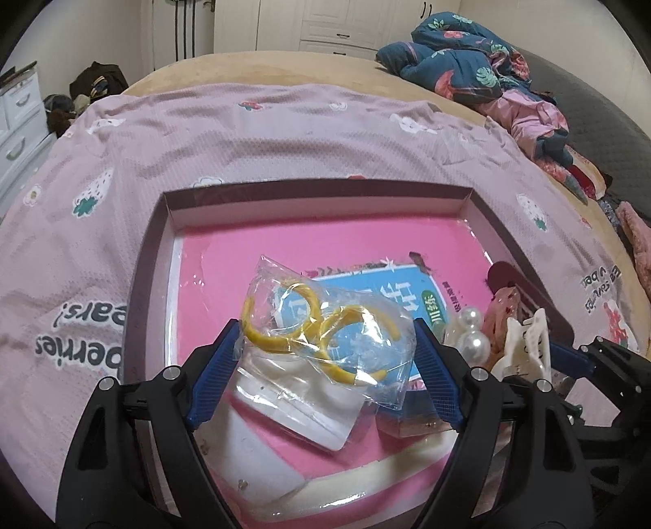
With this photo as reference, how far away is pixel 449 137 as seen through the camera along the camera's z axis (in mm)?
395

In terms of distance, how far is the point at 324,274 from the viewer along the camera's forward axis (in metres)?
0.178

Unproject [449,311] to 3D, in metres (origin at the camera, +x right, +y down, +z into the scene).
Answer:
(0.096, 0.040, 0.173)

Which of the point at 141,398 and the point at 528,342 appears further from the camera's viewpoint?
the point at 528,342

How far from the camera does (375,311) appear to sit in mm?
110

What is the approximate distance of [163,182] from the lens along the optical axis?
201mm

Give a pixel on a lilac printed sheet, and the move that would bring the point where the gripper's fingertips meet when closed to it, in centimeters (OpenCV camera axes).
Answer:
(244, 134), offset (-9.5, -18.3, 13.1)

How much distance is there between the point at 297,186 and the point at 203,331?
0.126 metres

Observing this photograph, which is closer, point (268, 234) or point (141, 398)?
point (141, 398)

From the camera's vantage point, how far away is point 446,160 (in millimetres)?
321

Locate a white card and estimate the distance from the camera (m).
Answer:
(261, 460), 0.087 m

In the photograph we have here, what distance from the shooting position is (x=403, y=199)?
0.224 meters

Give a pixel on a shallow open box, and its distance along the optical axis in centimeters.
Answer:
(317, 189), 19.7 centimeters

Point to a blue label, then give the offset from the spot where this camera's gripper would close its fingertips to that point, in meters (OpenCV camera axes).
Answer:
(373, 279), offset (0.035, -0.020, 0.049)

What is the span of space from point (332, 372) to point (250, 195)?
14.4 centimetres

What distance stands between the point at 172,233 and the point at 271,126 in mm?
196

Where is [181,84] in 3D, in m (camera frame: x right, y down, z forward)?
(-0.404, -0.492, 0.491)

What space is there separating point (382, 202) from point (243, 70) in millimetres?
762

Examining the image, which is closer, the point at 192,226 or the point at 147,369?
the point at 147,369

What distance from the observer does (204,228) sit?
7.20 inches

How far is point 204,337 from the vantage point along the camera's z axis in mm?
136
